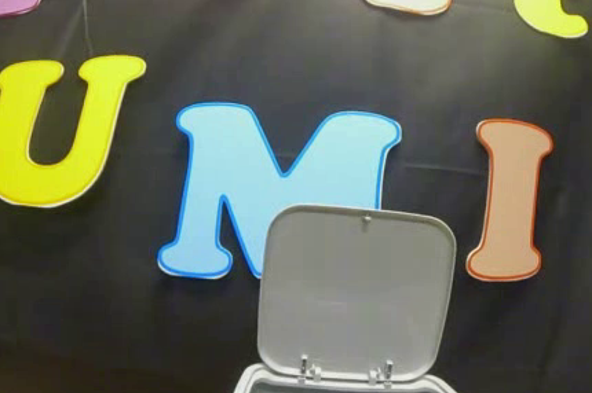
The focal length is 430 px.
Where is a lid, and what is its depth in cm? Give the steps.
Pixel: (358, 261)
Edge pixels: (262, 284), (448, 304)
Apparent size = √((448 - 262)² + (304 - 284)²) = 187 px
Real size ≈ 19.0 cm
Depth = focal length × real size / apparent size = 430 × 19.0 / 187 = 43.7 cm
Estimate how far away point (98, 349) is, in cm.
61.1
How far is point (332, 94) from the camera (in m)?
0.646
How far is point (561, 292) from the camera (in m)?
0.712
